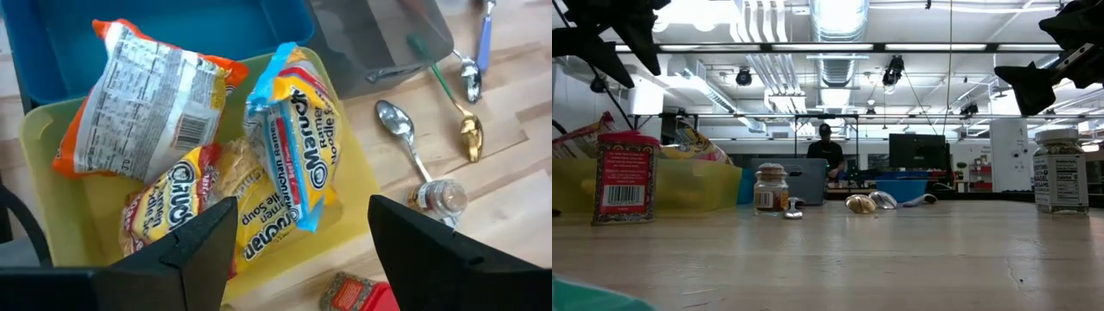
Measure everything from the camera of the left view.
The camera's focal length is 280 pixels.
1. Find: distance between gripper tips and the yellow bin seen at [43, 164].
0.207 m
